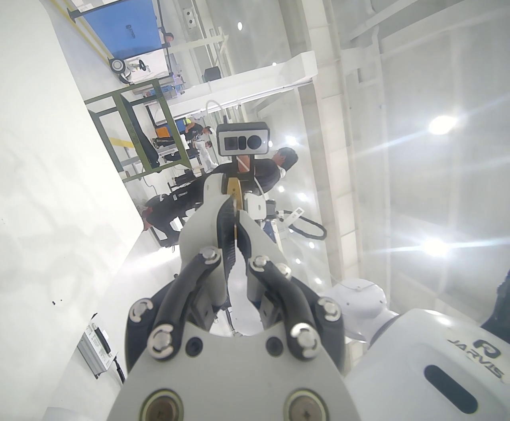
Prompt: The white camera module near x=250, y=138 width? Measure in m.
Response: Width-wise, the white camera module near x=250, y=138 comes in at 0.040m.

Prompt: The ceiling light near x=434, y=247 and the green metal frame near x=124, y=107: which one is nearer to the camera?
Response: Between the ceiling light near x=434, y=247 and the green metal frame near x=124, y=107, the one that comes first in depth is the green metal frame.

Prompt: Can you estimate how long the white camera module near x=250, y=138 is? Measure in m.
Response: The length of the white camera module near x=250, y=138 is about 0.068m.

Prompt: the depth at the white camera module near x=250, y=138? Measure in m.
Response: From the lens, the white camera module near x=250, y=138 is about 0.249m away.

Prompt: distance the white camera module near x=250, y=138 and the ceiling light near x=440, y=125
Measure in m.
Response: A straight line from the white camera module near x=250, y=138 to the ceiling light near x=440, y=125 would be 2.945m long.

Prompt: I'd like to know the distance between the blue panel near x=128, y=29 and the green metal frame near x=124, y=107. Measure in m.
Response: The distance separating the blue panel near x=128, y=29 and the green metal frame near x=124, y=107 is roughly 2.553m.

